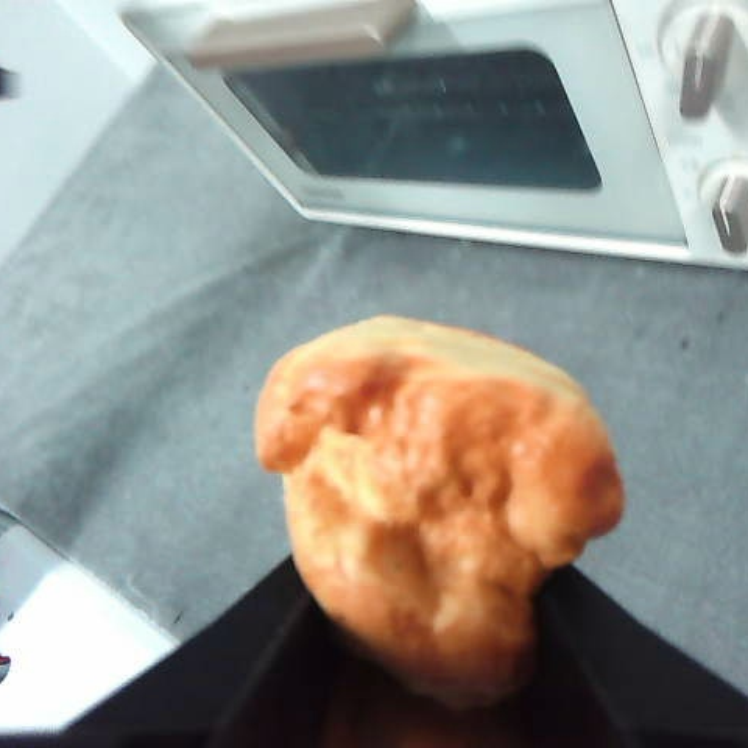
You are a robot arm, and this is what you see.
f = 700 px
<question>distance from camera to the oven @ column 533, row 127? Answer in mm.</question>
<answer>I'd estimate 329 millimeters.</answer>
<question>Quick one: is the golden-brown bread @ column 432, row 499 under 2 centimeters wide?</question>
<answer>nope</answer>
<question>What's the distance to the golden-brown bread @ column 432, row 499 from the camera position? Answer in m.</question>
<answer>I'd say 0.083 meters.</answer>
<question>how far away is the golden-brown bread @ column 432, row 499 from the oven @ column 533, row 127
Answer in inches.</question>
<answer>That's roughly 11.1 inches.</answer>
